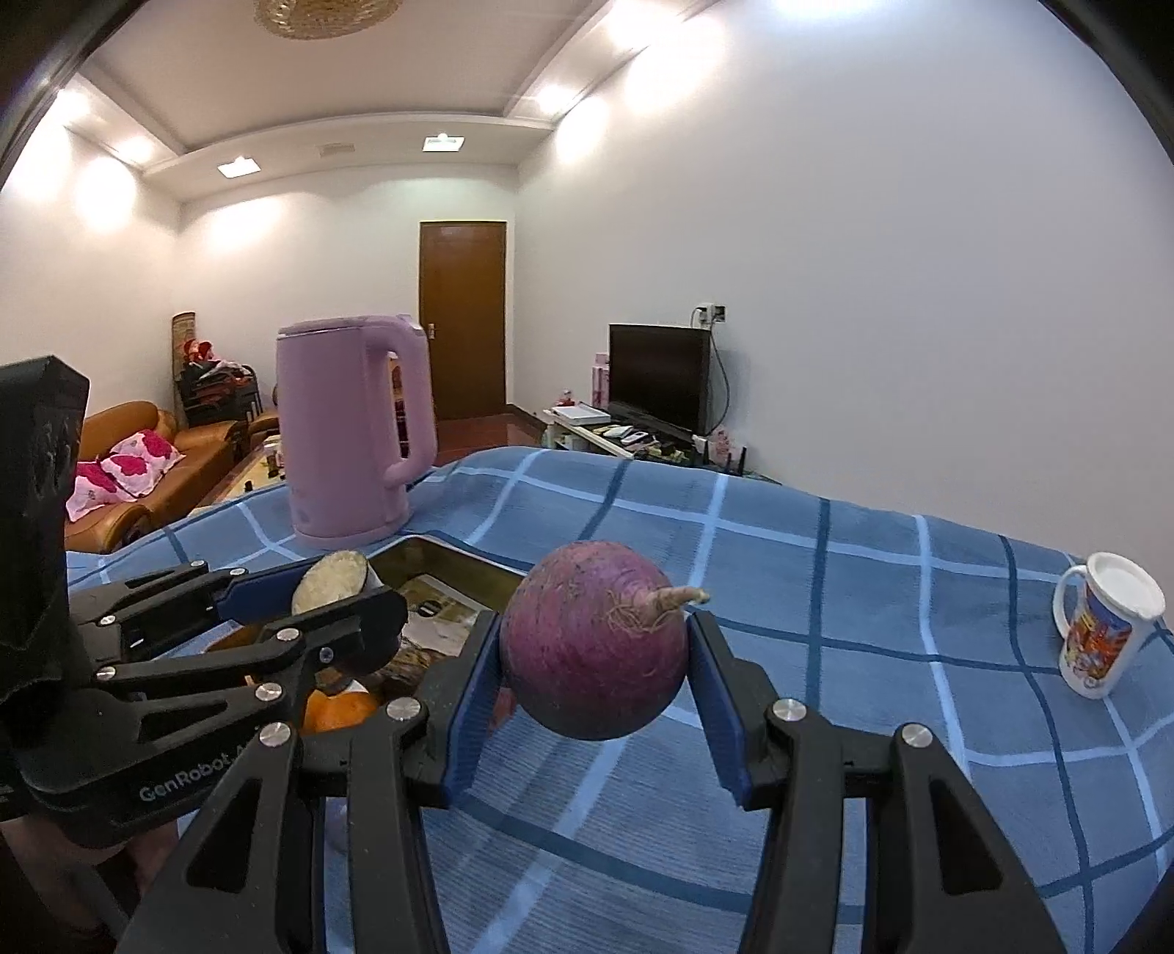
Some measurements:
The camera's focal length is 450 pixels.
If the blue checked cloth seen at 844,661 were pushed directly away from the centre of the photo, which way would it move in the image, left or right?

Right

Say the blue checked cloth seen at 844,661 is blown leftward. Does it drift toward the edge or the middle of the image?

The middle

